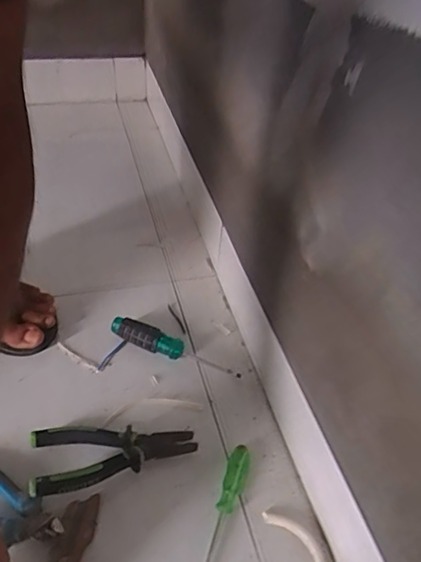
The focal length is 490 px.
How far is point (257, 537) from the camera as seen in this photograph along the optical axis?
0.497 meters

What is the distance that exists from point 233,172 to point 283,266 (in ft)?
0.610

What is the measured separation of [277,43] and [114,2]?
0.796 meters

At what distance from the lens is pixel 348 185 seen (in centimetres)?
38.5

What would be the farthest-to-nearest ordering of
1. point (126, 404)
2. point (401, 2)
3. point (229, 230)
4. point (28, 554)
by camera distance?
point (229, 230), point (126, 404), point (28, 554), point (401, 2)

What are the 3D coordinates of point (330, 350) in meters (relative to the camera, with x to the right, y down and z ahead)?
(0.108, 0.063, 0.441)

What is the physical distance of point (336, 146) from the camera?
394 mm

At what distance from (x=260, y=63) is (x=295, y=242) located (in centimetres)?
20.4

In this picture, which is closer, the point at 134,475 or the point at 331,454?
the point at 331,454

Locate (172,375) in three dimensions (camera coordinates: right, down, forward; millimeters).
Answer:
(-50, 123, 636)

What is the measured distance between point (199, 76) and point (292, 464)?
57.2 cm

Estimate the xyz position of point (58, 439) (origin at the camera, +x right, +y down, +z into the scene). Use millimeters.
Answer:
(-167, 174, 536)

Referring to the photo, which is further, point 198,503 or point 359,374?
point 198,503

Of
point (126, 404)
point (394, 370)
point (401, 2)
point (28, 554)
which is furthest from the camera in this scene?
point (126, 404)

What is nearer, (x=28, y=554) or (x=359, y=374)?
(x=359, y=374)

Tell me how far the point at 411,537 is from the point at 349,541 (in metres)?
0.132

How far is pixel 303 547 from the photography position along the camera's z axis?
490mm

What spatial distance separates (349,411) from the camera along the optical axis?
420 millimetres

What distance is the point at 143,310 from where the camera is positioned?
0.731 meters

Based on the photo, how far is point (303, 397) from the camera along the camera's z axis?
20.43 inches

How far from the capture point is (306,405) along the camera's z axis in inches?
20.13

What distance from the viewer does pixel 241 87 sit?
23.41 inches
